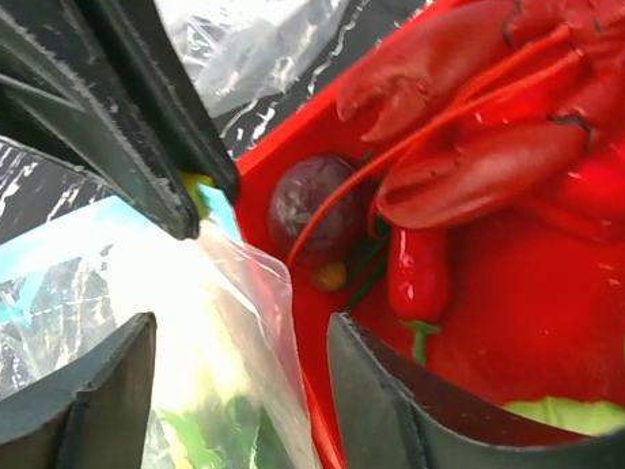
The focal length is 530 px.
Keeping the gripper fixed, does the red lobster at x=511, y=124 need to slide rightward to come in line with it? Yes or no?
=> no
Considering only straight-line distance, is the red basket at x=548, y=303 more than 12 in from the gripper's fingertips? Yes or no?
=> no
The red lobster stays where it is. Does the red basket at x=548, y=303 need to move up or down in the image to get there?
=> up
Is 4.9 in forward too short, in the sense that the gripper's fingertips would stop short of the red lobster? Yes or no?
=> no
